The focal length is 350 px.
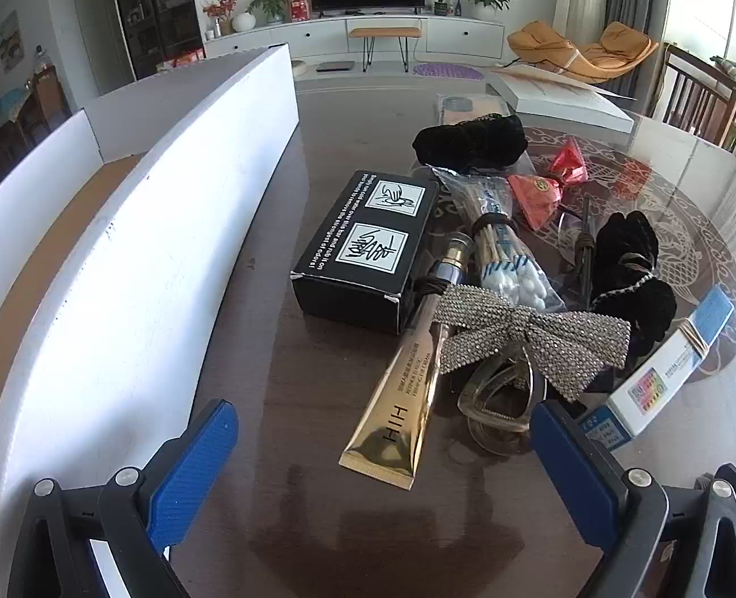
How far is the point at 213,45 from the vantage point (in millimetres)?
2138

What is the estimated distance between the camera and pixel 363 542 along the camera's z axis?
12.3cm

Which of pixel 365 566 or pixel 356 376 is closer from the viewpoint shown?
pixel 365 566

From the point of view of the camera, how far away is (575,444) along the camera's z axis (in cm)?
7.7

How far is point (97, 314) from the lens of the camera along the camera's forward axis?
95 mm

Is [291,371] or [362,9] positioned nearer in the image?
[291,371]

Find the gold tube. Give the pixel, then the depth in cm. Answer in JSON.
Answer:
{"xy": [399, 406], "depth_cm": 15.3}

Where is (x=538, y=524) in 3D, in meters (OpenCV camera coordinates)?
(0.076, 0.102, 0.119)

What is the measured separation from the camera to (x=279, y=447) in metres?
0.15

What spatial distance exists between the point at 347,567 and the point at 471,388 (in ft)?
0.32

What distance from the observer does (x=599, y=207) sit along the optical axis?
25.5 centimetres

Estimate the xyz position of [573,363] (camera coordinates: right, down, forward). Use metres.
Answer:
(0.075, 0.024, 0.110)

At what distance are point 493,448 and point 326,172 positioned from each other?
25.3cm

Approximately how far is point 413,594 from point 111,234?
18.7 cm

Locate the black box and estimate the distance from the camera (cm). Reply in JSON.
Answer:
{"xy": [368, 244], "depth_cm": 18.2}

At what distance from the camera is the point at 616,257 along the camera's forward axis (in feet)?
0.58

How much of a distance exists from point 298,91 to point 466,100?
253 millimetres

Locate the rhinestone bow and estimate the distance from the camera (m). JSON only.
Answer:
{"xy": [532, 335], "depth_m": 0.121}

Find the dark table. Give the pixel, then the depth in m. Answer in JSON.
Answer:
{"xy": [289, 375], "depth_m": 0.176}

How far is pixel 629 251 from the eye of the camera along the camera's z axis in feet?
0.57

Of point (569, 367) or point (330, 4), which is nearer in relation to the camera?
point (569, 367)
